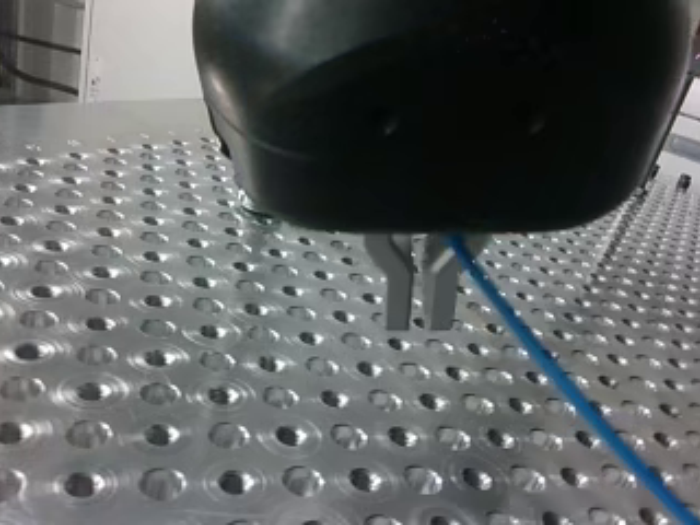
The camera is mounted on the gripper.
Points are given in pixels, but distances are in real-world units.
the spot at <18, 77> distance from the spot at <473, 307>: 77 inches
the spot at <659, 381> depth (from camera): 9 inches
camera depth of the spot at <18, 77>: 74 inches
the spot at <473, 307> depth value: 10 inches
